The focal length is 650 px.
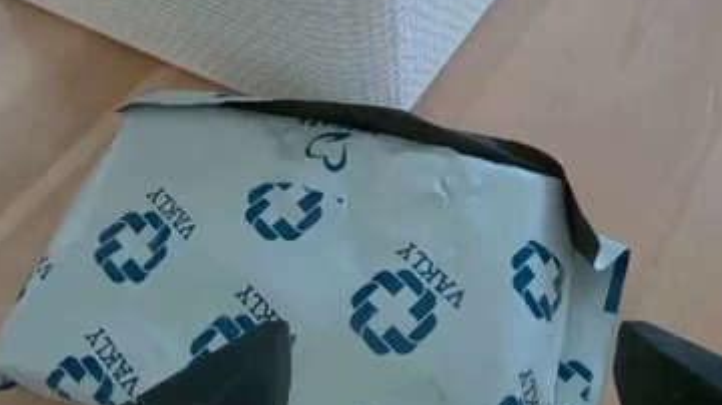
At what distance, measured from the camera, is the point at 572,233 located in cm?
20.1

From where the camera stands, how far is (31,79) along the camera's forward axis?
31.9 cm

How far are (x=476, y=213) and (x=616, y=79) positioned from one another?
130 mm

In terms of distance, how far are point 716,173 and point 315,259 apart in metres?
0.165

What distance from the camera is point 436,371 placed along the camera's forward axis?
17.2 cm

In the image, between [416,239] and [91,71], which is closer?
[416,239]

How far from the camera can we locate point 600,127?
26.8 centimetres

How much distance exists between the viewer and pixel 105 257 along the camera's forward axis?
0.673ft

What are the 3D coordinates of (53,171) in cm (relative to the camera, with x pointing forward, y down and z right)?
(28.4, -1.3, -13.3)

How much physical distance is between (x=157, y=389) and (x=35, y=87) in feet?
0.926

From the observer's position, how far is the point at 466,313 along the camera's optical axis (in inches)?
7.06

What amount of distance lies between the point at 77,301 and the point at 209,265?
0.142ft

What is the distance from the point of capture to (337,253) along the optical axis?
7.59 inches

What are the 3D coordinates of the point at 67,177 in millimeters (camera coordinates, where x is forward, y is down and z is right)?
(282, -10, -126)

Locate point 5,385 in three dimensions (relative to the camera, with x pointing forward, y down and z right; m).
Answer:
(0.208, 0.060, -0.115)

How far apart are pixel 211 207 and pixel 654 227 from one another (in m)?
0.160

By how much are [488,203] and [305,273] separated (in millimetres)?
59

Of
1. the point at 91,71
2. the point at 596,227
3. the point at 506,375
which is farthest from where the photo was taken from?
the point at 91,71

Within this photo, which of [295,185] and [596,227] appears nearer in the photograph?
[295,185]

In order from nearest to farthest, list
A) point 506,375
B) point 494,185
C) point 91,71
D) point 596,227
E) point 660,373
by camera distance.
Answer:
1. point 660,373
2. point 506,375
3. point 494,185
4. point 596,227
5. point 91,71

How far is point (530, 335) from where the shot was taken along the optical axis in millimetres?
178

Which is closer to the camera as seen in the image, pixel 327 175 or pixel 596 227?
pixel 327 175

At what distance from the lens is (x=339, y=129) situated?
0.711 ft
